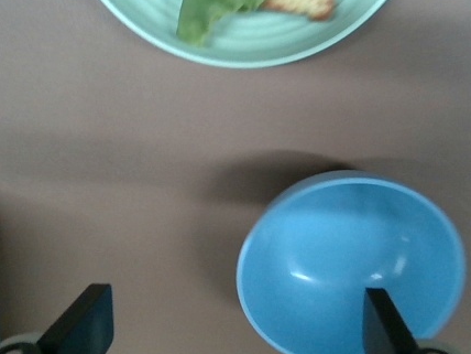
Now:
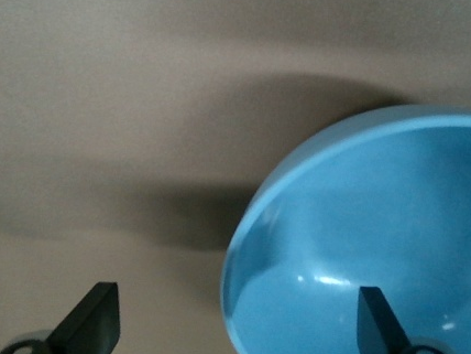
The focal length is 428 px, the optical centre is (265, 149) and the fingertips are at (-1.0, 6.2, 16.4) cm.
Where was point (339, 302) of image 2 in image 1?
[310, 291]
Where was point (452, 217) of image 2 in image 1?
[380, 237]
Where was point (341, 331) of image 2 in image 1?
[311, 310]
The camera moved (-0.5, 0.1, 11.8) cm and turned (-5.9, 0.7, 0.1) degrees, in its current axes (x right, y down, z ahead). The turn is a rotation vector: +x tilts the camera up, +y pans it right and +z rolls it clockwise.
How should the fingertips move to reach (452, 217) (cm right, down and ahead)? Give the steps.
Match in image 1: (380, 237)
Lens distortion: small
Corrected for the turn = (380, 237) rotated by (5.9, -0.7, -0.1) degrees = (373, 191)
Shift in x = 373 - 452 = -79 px
Pixels from centre = 373 - 265 = 108 px
Depth = (focal length * move right - pixels from centre * move ahead) / shift = (428 * (-0.5) - 108 * 11.8) / (-79) = (-214 - 1274.4) / (-79) = -1488.4 / (-79) = 18.8 cm
Right of the camera = (x - centre x) * depth / focal length = (452 - 265) * 18.8 / 428 = 8.2 cm
Down from the camera = (y - centre y) * depth / focal length = (217 - 149) * 18.8 / 428 = 3.0 cm
From the fingertips = (right, down, depth) - fingertips = (8.2, 3.0, 18.8) - (-1.0, 6.2, 16.4) = (9.2, -3.2, 2.4) cm
Between the fingers? no
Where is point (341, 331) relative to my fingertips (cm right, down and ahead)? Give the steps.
Match in image 1: (311, 310)
Lens distortion: small
Corrected for the turn = (311, 310) rotated by (5.9, -0.7, -0.1) degrees = (305, 261)
Shift in y = 261 - 331 = -70 px
Pixels from centre = 261 - 149 = 112 px
Depth = (focal length * move down - pixels from centre * move ahead) / shift = (428 * 0.1 - 112 * 11.8) / (-70) = (42.8 - 1321.6) / (-70) = -1278.8 / (-70) = 18.3 cm
Right of the camera = (x - centre x) * depth / focal length = (341 - 265) * 18.3 / 428 = 3.2 cm
Down from the camera = (y - centre y) * depth / focal length = (331 - 149) * 18.3 / 428 = 7.8 cm
From the fingertips = (right, down, depth) - fingertips = (3.2, 7.8, 18.3) - (-1.0, 6.2, 16.4) = (4.2, 1.6, 1.9) cm
Between the fingers? no
